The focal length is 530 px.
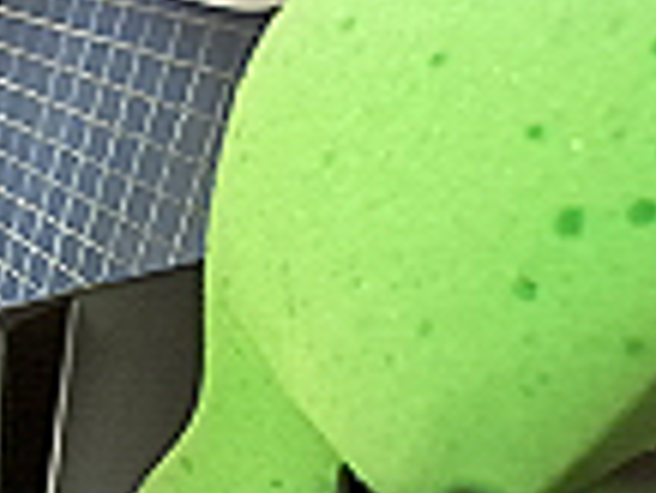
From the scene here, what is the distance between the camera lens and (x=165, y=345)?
319 mm

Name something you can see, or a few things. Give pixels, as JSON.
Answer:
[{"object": "sponge", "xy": [514, 213]}]

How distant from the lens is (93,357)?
1.150 ft

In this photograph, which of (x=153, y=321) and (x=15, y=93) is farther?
(x=15, y=93)

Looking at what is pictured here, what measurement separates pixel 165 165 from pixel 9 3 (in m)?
0.424

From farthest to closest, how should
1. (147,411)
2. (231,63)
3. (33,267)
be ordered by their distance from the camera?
(33,267) > (231,63) > (147,411)

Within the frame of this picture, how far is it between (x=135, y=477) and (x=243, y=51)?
1.452 feet

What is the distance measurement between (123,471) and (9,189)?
1.990 feet

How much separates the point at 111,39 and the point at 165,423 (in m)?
0.550

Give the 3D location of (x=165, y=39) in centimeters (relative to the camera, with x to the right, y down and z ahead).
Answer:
(-19.6, -25.1, 62.2)

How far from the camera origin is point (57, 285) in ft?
2.304

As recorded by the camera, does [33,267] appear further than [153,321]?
Yes

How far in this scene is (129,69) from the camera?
64.7 cm

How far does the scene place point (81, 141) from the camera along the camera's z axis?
68.5cm

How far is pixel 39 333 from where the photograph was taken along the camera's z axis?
355mm

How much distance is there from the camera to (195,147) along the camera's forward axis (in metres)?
0.597

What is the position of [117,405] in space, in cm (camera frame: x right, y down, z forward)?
(-13.5, 10.2, 32.9)

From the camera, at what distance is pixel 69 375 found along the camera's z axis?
14.12 inches
